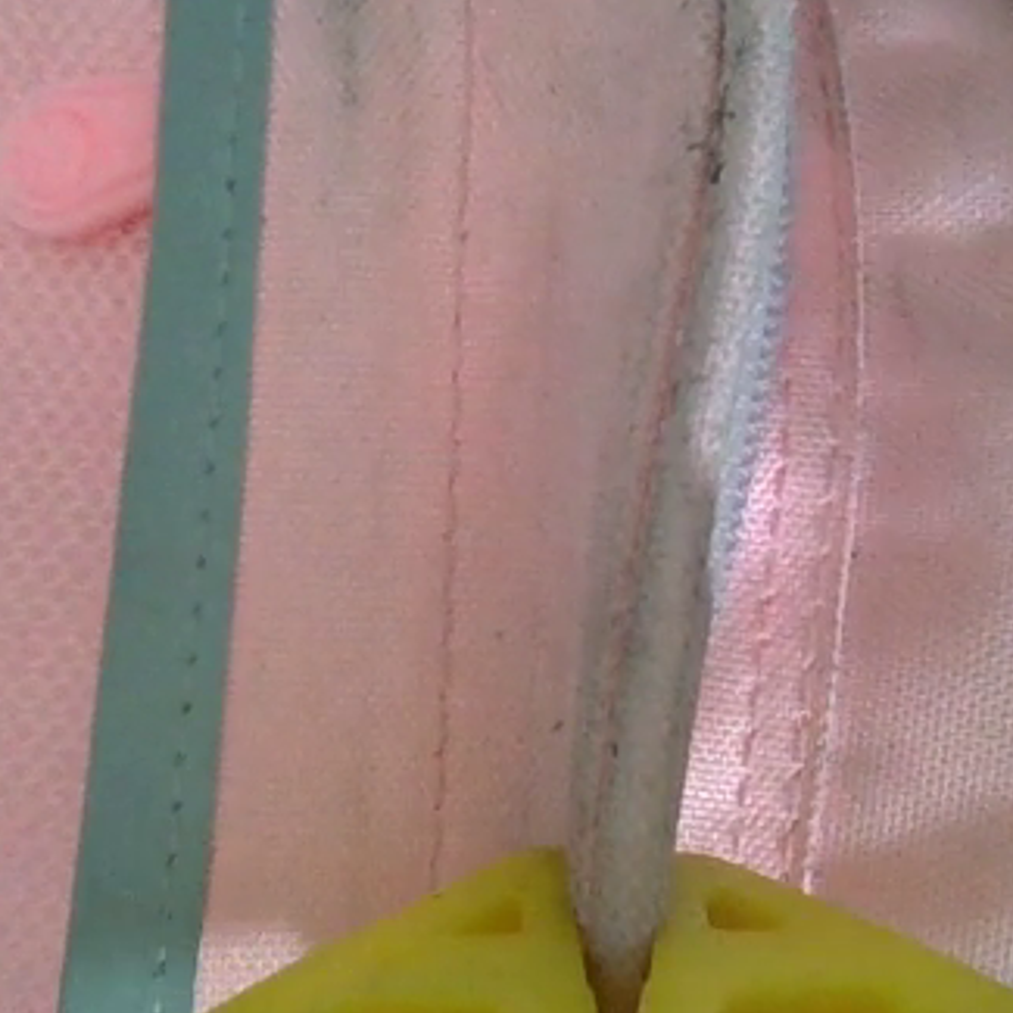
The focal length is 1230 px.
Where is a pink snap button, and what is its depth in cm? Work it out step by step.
Location: (79, 151)
Opposite edges: (76, 82), (76, 238)
Apparent size = 238 - 82 = 156 px
True size ≈ 1.4 cm
Depth = focal length · true size / apparent size = 1230 · 1.4 / 156 = 11.0 cm
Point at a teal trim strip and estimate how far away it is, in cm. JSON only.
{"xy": [154, 743], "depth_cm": 9.8}
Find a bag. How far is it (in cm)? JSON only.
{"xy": [855, 300], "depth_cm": 10.8}
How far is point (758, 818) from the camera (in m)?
0.100
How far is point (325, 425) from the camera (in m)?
0.102
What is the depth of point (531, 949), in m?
0.076
